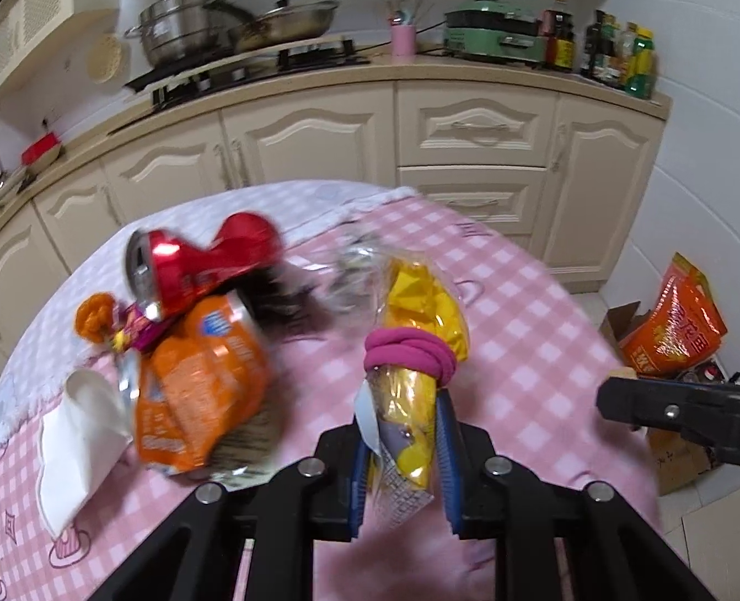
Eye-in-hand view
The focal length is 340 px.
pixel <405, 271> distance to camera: 12.1 cm
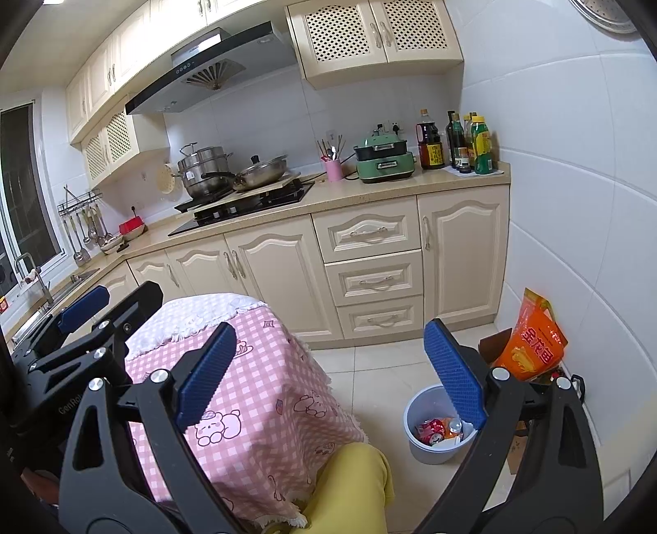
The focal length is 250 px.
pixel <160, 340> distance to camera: 47.6 cm
